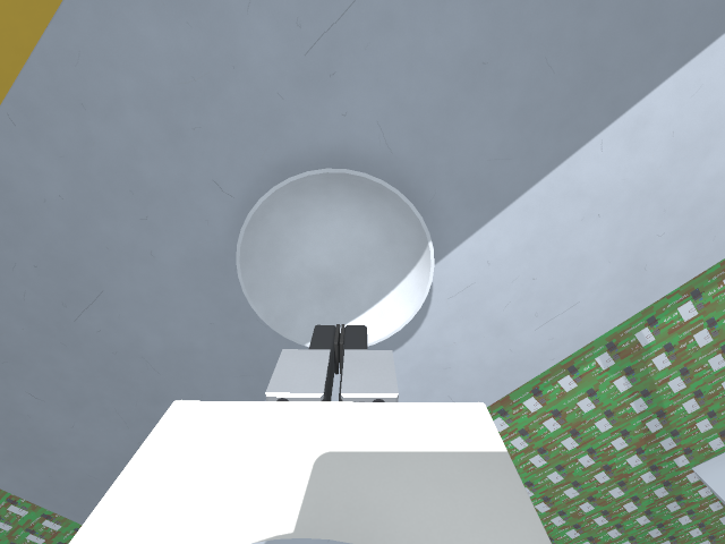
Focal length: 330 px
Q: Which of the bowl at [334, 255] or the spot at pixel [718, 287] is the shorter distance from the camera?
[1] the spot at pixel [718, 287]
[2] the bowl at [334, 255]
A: 2
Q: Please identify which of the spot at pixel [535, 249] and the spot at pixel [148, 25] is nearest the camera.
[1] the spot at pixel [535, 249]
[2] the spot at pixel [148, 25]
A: 2
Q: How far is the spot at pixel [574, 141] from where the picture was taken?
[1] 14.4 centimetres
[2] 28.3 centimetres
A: 2
